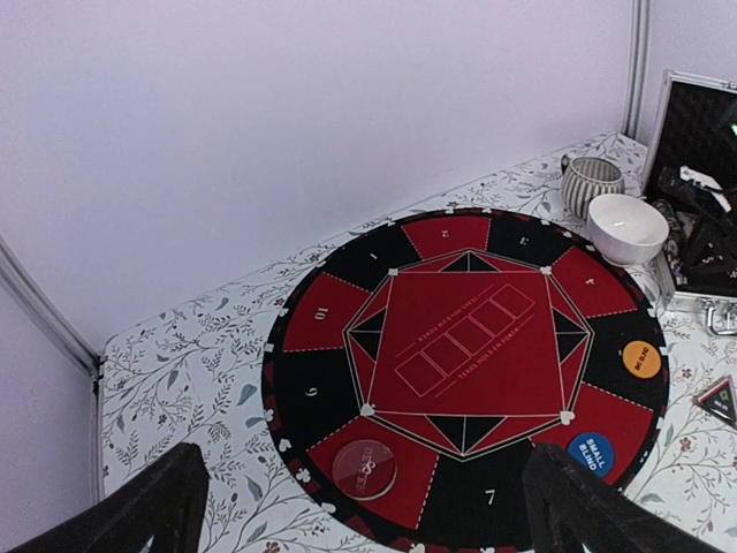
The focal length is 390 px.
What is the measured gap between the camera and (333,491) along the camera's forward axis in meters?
0.328

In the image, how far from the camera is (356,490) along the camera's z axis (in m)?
0.323

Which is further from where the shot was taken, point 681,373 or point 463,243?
point 463,243

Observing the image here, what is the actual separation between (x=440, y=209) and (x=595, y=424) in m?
0.399

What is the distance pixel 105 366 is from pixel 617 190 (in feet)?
2.620

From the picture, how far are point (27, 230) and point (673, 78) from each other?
2.852ft

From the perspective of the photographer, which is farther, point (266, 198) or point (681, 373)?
point (266, 198)

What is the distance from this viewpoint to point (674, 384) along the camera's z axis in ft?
1.066

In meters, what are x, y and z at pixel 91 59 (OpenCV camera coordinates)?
(-0.308, -0.239, 0.324)

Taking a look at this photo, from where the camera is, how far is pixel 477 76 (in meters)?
0.542

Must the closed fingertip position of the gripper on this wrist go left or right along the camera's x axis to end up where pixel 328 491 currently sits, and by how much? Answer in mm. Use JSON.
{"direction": "left", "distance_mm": 34}

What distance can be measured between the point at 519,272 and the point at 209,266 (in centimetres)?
43.5

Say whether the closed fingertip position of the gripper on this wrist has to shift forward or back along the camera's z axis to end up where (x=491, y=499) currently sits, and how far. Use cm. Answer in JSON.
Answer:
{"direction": "forward", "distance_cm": 20.3}

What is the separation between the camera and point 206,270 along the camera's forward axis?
0.548 m

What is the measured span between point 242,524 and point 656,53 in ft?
3.475

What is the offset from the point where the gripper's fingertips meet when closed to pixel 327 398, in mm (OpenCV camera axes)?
(-40, 84, 312)

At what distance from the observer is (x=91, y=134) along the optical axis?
37.2 cm

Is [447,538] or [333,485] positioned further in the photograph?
[333,485]

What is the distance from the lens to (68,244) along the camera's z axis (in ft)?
1.404

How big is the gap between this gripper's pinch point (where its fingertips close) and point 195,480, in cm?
4.6

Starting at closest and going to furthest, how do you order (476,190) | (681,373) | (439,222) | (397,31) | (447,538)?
(447,538) < (681,373) < (397,31) < (439,222) < (476,190)

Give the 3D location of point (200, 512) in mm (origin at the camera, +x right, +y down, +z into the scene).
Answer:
(-45, 66, 87)

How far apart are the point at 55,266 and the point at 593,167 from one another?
813mm

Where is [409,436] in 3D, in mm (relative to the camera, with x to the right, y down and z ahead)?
(43, 160, 358)

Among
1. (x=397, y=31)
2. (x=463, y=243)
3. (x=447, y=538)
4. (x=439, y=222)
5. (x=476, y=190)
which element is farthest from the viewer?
(x=476, y=190)

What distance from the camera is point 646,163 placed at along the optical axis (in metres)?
0.474

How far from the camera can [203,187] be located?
1.563ft
